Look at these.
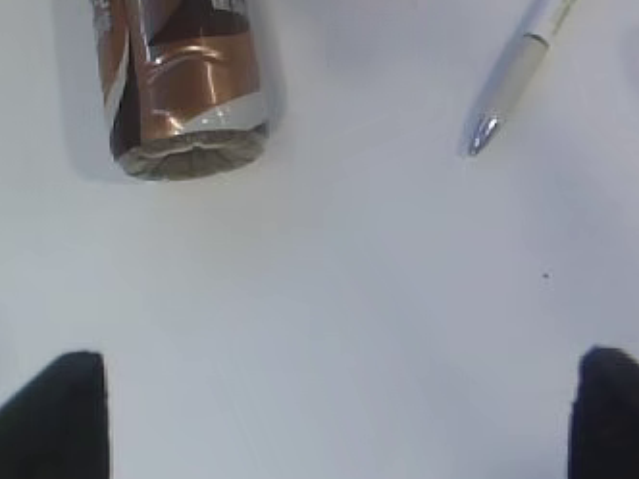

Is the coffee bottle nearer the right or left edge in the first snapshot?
Left
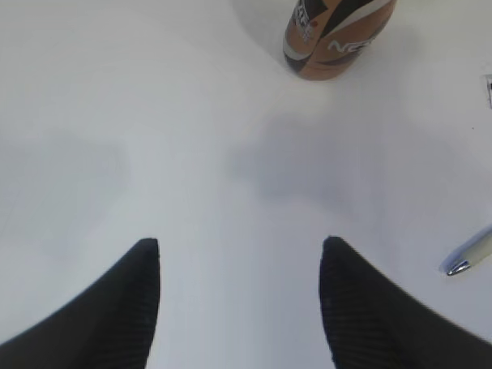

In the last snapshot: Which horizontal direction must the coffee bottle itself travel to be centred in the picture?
Left
